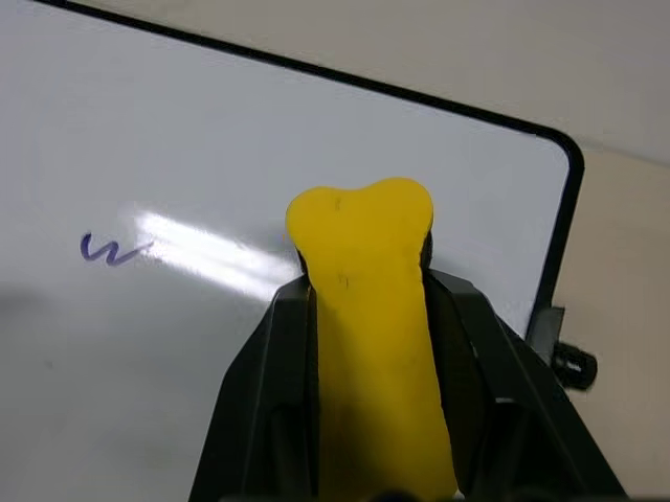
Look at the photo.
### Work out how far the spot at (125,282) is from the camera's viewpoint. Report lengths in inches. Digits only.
5.1

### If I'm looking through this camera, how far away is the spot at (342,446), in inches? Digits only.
3.3

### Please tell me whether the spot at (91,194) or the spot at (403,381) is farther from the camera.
spot at (91,194)

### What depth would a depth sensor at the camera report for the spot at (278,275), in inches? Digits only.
5.0

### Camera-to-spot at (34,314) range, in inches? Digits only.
5.0

